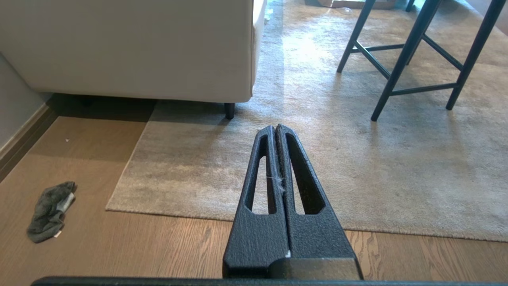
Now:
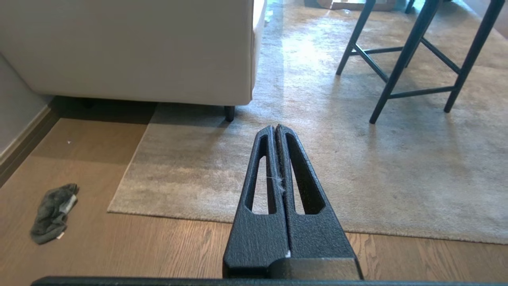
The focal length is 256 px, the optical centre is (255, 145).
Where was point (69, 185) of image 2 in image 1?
[66, 183]
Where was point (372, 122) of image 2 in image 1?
[373, 119]
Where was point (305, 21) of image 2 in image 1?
[305, 19]
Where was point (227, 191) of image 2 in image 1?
[227, 189]
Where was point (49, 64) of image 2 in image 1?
[47, 60]
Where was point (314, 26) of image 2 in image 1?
[315, 24]
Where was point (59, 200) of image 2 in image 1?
[57, 198]
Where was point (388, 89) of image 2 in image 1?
[389, 86]
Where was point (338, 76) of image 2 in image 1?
[339, 74]
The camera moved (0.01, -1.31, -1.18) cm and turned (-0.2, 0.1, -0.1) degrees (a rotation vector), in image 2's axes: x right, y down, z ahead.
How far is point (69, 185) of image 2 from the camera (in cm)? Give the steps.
Match in image 1: (66, 183)
Lens distortion: small
Without the rotation = (66, 183) rotated by (0.2, -0.1, 0.1) degrees = (65, 182)
Disparity in x = 65 - 69 = -4 px, too small to triangulate
Depth ≈ 87.0 cm
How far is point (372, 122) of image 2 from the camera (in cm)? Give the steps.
Match in image 1: (373, 119)
Lens distortion: small
Without the rotation = (373, 119) rotated by (0.2, -0.1, 0.1) degrees = (373, 118)
Disparity in y = 118 - 122 = -4 px, too small to triangulate
Depth ≈ 110.4 cm
